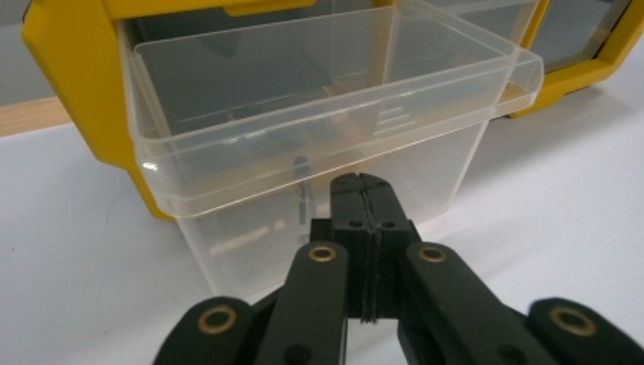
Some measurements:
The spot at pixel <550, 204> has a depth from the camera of 0.201 metres.
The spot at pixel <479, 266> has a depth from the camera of 0.169 metres.
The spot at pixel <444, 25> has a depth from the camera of 0.128 metres.
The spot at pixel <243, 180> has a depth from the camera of 0.071 metres.
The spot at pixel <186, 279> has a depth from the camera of 0.162 metres.
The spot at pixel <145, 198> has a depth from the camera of 0.154 metres.
